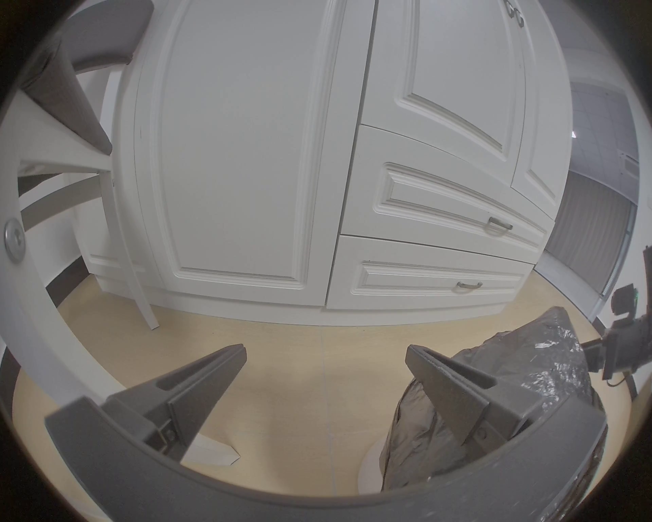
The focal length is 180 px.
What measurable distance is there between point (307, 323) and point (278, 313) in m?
0.078

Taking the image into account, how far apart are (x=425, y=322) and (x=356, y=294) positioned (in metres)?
0.288

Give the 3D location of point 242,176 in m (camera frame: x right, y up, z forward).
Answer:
(-0.129, 0.133, 0.244)

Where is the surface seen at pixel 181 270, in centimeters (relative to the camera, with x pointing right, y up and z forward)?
(-31.5, -1.8, 31.9)

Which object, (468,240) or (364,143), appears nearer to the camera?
(364,143)

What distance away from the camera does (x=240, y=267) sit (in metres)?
0.328

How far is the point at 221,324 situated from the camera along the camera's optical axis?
394 mm

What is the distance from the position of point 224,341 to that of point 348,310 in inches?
12.15

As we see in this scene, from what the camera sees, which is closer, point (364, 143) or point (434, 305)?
point (364, 143)

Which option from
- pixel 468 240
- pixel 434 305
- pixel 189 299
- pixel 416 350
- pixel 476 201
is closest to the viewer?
pixel 416 350

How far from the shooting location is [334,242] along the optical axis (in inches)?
12.41

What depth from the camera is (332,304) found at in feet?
1.292

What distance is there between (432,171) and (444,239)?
146 mm

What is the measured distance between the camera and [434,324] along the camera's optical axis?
491mm

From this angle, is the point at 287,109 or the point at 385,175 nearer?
the point at 287,109

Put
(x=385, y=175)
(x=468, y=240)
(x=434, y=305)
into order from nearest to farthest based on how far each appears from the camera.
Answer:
(x=385, y=175), (x=468, y=240), (x=434, y=305)

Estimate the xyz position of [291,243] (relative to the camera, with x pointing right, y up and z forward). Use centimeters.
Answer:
(-6.1, 3.2, 31.1)

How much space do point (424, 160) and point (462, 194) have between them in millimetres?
115

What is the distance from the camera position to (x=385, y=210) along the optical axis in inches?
11.49

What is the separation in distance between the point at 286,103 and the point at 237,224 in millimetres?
207

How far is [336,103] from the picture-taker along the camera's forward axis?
0.657 feet

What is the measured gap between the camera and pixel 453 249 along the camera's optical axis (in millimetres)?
345

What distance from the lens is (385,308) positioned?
1.367 ft
